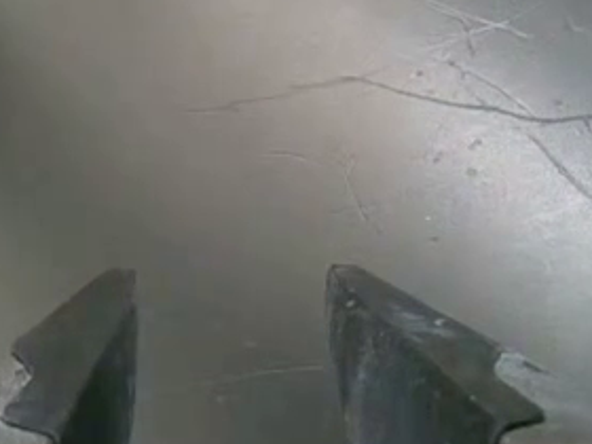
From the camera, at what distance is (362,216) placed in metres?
0.20

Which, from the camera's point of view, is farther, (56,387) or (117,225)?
(117,225)

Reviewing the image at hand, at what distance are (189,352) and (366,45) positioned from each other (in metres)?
0.11

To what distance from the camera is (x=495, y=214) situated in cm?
19.5

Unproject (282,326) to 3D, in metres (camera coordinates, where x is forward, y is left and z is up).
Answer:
(0.200, 0.005, -0.029)

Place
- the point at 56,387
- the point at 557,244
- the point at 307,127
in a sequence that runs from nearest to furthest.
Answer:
the point at 56,387 < the point at 557,244 < the point at 307,127

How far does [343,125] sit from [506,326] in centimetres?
7.0

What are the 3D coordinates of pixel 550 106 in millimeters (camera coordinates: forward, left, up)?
(199, -66, 31)

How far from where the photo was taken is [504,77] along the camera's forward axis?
0.20 m

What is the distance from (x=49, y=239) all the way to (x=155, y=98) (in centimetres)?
6.1

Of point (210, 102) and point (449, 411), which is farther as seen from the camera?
point (210, 102)

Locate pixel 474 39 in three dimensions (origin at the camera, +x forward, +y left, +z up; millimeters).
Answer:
(208, -50, 53)

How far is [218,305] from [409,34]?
99mm

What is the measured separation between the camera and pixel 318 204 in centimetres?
20.7

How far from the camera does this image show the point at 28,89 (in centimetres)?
24.3

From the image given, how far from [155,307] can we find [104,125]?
2.65 inches

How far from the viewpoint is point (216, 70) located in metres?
0.23

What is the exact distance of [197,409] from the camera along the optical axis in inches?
7.85

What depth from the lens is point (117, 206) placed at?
222mm

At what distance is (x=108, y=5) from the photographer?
24.4 centimetres

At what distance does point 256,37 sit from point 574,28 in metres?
0.09

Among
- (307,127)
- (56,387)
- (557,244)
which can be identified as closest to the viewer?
(56,387)

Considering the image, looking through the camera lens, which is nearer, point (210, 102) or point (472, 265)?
point (472, 265)
